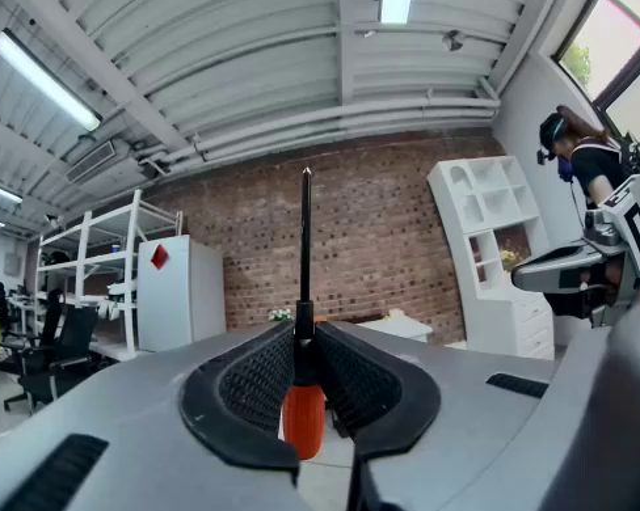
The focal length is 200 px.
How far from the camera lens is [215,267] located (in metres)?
1.605

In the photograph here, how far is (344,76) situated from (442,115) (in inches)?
44.35

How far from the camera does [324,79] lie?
1445mm

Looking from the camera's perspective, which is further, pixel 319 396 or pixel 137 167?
pixel 137 167

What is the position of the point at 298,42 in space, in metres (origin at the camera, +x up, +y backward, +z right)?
(1.705, -1.049, -0.136)

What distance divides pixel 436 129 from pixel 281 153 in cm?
182.4

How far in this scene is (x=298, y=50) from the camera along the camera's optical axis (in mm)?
1115

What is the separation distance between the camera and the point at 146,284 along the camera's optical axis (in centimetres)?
118.5

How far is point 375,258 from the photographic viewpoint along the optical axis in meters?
1.732

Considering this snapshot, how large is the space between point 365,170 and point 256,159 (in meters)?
1.183

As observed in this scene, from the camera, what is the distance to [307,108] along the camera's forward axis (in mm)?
1752

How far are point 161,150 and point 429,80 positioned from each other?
302.7 centimetres

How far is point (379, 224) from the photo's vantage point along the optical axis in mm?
1765

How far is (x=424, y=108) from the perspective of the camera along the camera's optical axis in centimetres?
156.7

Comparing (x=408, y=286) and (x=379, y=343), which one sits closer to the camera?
(x=379, y=343)

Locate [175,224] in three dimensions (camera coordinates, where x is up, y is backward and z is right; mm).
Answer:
(290, -1780, -1543)

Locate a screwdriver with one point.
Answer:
(302,412)
